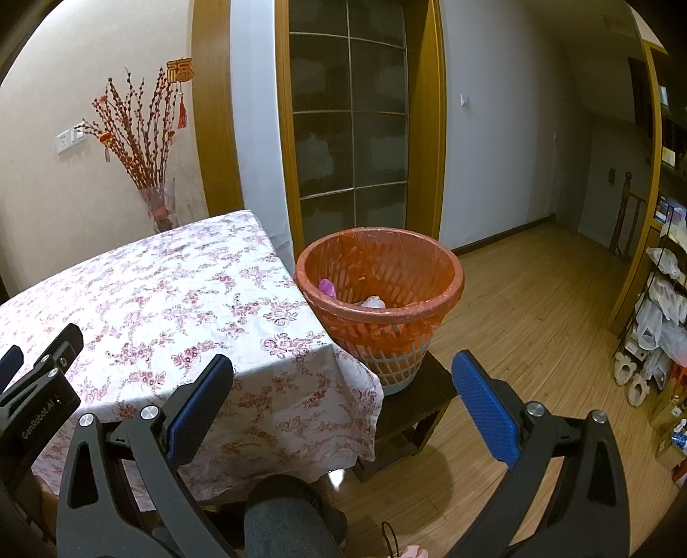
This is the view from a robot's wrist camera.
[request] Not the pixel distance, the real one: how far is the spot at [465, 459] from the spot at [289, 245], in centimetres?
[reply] 123.8 centimetres.
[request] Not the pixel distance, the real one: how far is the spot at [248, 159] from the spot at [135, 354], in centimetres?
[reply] 97.5 centimetres.
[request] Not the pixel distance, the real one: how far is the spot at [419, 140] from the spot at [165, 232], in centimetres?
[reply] 158.2 centimetres.
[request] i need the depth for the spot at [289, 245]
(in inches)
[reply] 50.9 inches.
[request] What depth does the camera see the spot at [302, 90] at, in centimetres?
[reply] 118.6 centimetres.
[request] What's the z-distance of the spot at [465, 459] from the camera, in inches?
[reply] 29.2 inches.
